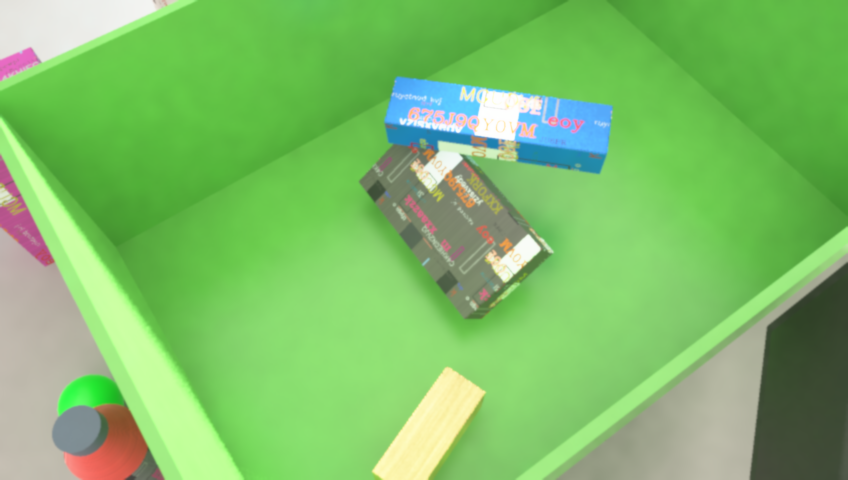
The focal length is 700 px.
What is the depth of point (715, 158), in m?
0.695
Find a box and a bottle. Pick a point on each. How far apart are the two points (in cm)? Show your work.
Box: pixel (456, 225), depth ≈ 59.7 cm
Bottle: pixel (104, 444), depth ≈ 45.2 cm
Difference in the image plane ≈ 27.6 cm
Depth difference = 59.7 − 45.2 = 14.5 cm
Distance = √(difference in the image plane² + depth difference²) = √(27.6² + 14.5²) = 31.2 cm
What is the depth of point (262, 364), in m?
0.597
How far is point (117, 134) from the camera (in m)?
0.546
